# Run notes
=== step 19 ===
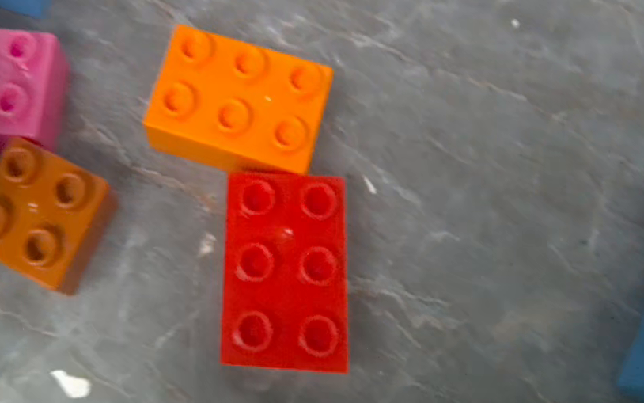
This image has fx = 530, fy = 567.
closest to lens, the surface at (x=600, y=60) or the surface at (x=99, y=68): surface at (x=99, y=68)
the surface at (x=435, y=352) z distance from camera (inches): 6.5
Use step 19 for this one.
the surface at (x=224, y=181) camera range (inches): 6.5
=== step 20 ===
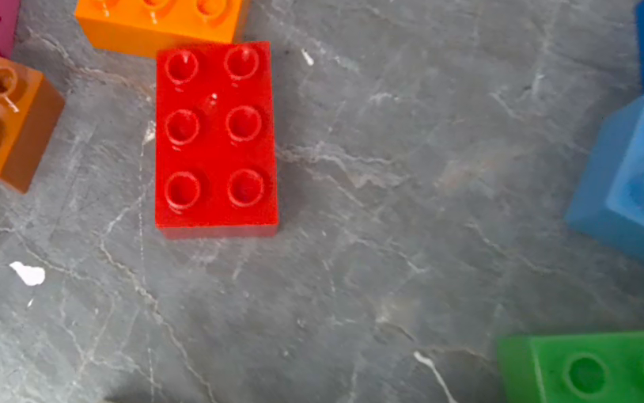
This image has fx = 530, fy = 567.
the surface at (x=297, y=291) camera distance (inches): 6.0
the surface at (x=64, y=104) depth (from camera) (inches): 6.1
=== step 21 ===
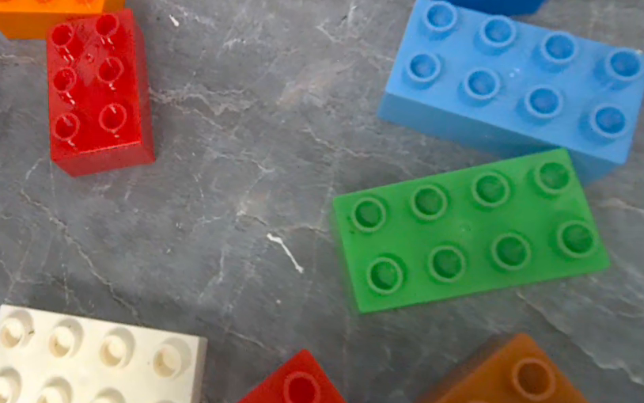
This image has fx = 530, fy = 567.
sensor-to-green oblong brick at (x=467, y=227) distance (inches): 6.3
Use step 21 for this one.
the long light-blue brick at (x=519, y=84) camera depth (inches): 6.7
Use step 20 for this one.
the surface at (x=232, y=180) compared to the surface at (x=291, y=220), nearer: surface at (x=232, y=180)
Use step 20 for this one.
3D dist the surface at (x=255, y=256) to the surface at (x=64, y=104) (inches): 3.0
